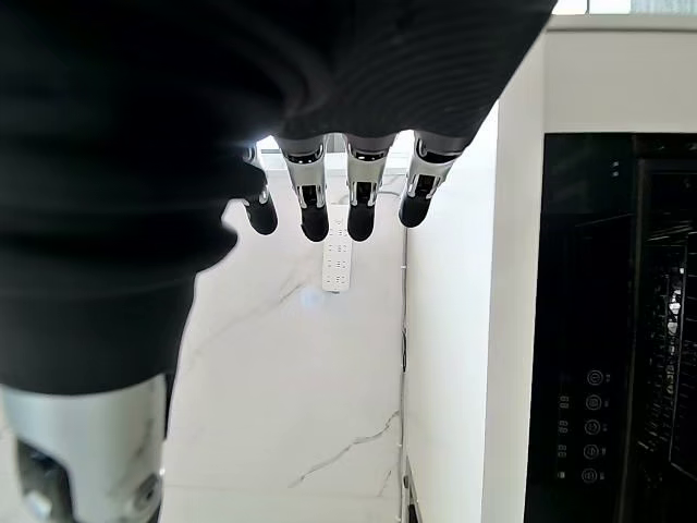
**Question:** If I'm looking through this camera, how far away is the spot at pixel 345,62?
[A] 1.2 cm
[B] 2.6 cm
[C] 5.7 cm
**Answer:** [C] 5.7 cm

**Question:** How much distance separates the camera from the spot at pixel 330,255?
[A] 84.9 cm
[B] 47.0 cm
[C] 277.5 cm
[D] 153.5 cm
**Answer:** [A] 84.9 cm

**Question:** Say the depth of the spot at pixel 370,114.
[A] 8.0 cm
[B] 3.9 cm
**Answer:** [A] 8.0 cm

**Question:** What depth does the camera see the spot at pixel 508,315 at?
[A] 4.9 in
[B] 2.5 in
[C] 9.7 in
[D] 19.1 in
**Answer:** [C] 9.7 in

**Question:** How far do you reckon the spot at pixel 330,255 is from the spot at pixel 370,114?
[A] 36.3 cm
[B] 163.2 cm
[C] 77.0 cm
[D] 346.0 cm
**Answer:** [C] 77.0 cm

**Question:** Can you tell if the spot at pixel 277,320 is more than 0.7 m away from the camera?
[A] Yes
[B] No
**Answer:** [A] Yes

